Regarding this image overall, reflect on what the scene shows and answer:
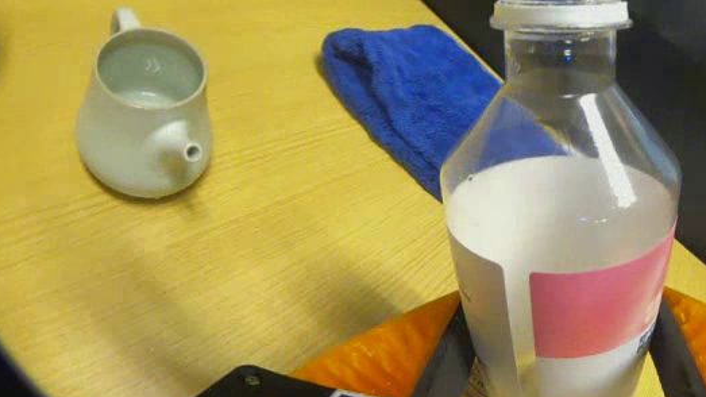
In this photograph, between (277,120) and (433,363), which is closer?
(433,363)

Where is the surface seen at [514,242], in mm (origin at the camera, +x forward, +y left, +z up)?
(79, -31, -10)

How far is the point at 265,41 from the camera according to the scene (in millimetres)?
361

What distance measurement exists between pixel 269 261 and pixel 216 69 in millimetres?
172

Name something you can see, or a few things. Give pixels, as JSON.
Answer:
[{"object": "uncapped water bottle", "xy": [562, 220]}]

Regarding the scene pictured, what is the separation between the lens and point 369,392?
0.309 ft

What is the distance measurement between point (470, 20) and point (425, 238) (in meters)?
0.314

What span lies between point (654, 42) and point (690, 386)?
1.270ft

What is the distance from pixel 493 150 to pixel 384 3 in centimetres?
47.0

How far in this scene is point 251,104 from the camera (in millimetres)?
306

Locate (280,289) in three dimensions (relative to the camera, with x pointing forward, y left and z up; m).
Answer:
(0.226, 0.043, -0.055)

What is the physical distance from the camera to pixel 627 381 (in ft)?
0.334

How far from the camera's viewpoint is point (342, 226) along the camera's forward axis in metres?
0.269

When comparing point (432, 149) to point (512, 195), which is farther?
point (432, 149)

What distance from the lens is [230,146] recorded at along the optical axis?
27.5 centimetres

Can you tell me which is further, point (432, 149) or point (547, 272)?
point (432, 149)

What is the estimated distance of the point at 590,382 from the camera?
0.097 m

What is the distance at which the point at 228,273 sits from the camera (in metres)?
0.221
